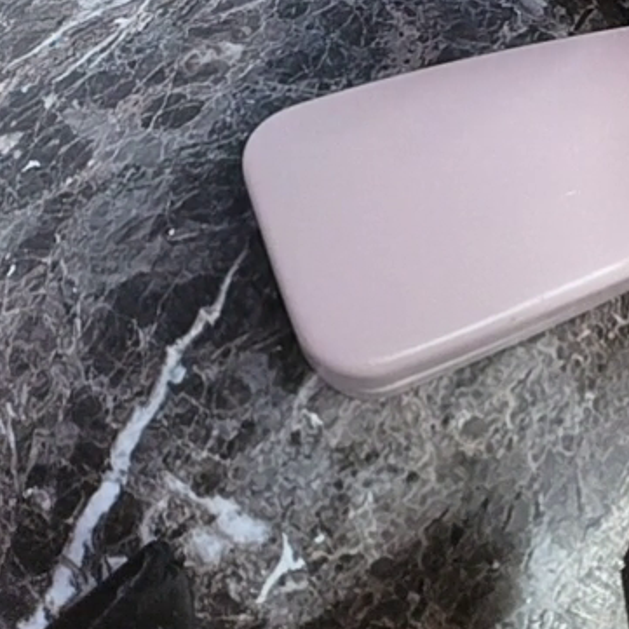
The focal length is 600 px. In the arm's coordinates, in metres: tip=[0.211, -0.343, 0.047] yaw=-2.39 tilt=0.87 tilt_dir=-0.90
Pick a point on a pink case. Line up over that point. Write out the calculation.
Pink case: pixel (452, 209)
Where the gripper would land: (395, 561)
Gap right in the picture ≈ 0.012 m
Gap up in the picture ≈ 0.074 m
Picture right, in the arm's axes = (cos(yaw), sin(yaw)) = (cos(-2.39), sin(-2.39)) = (-0.731, -0.683)
Picture up, in the arm's axes = (-sin(yaw), cos(yaw)) = (0.683, -0.731)
Move = gap right × picture right + gap up × picture up = 0.012 × (-0.731, -0.683) + 0.074 × (0.683, -0.731) = (0.042, -0.062) m
Goal = tip + move = (0.211, -0.343) + (0.042, -0.062) = (0.253, -0.405) m
Length of the move = √(0.042² + (-0.062)²) = 0.075 m
Lined up before the move (within 0.02 m)? 0.075 ≥ 0.02, so no
